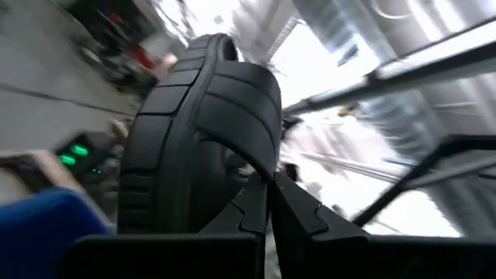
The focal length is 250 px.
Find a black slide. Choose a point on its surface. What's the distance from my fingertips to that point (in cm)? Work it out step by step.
Where the fingertips would meet: at (272, 185), depth ≈ 11.0 cm
Black slide: at (209, 112), depth ≈ 10.7 cm
Ahead = object depth - fingertip depth = 10.7 - 11.0 = -0.3 cm
Right of the fingertips ≈ -2.7 cm
Down from the fingertips ≈ -3.1 cm
Total distance = √(ahead² + right² + down²) = √((-0.3)² + (-2.7)² + (-3.1)²) = 4.1 cm
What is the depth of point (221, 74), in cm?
12.0
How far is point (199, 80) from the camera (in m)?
0.115
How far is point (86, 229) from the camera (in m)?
0.434
